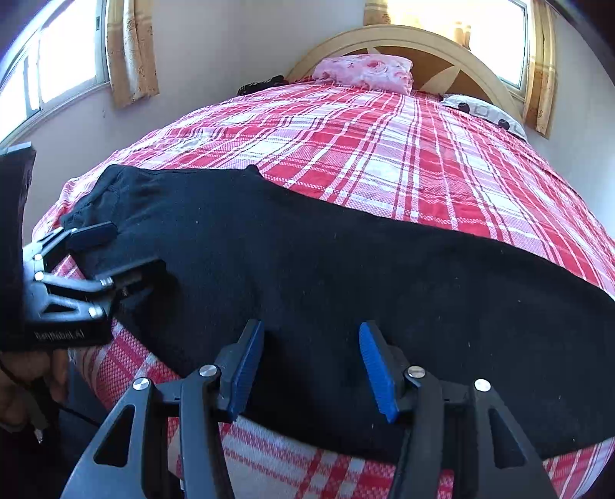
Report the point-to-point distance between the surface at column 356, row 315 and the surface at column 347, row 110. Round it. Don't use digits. nineteen inches
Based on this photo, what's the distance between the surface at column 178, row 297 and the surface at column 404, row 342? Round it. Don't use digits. five inches
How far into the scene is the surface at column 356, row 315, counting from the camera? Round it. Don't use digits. five inches
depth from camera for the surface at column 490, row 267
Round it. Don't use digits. five inches
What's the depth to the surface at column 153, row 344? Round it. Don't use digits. four inches
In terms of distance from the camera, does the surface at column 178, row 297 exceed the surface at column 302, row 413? yep
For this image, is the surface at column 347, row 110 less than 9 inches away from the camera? nope
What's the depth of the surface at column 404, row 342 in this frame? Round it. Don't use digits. four inches
